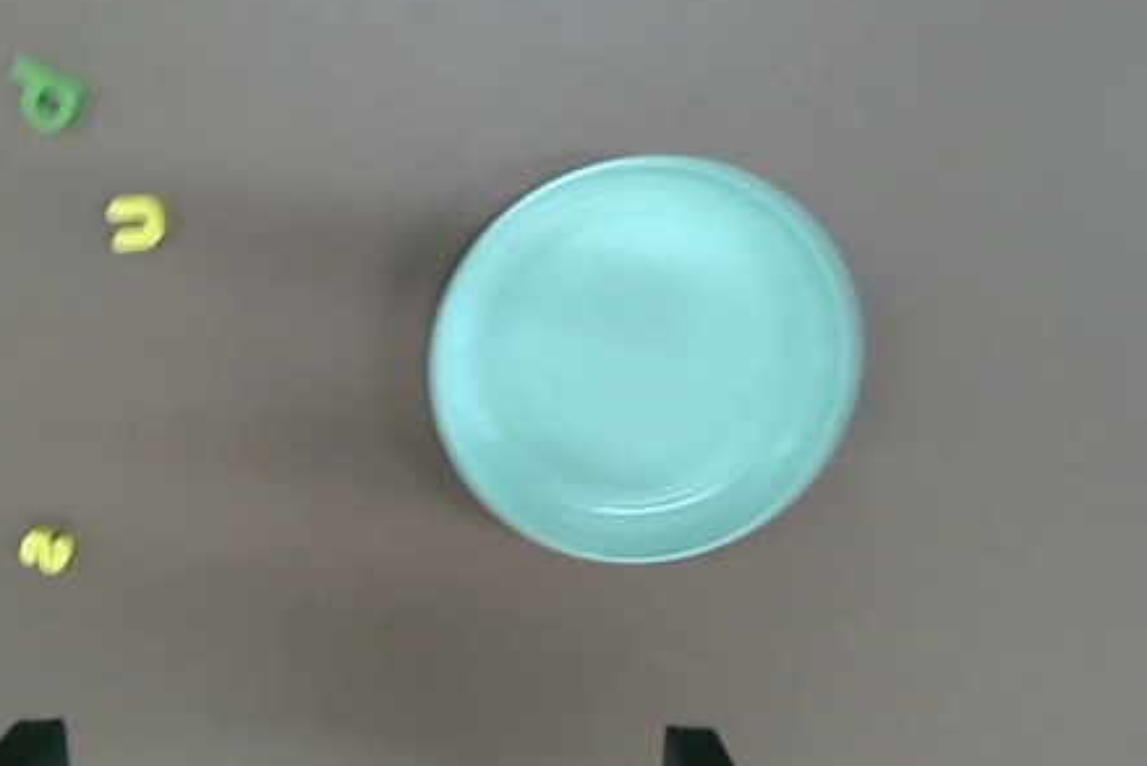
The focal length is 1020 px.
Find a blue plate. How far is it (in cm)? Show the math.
Location: (649, 333)
Opposite edges: (429, 359), (860, 359)
Apparent span = 860 - 429 = 431 px
Physical span ~ 20.1 cm
Distance = focal length * physical span / apparent span = 1020 * 20.1 / 431 = 47.6 cm
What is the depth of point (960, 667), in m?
0.54
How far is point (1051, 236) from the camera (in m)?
0.47
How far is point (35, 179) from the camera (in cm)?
48.0
